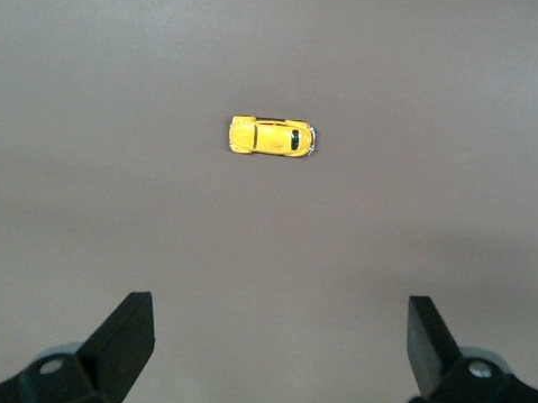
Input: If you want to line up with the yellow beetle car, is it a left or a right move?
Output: left
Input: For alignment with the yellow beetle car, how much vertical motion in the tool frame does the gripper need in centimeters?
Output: 2.9 centimeters up
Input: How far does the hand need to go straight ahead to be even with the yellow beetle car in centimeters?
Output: 37.8 centimeters
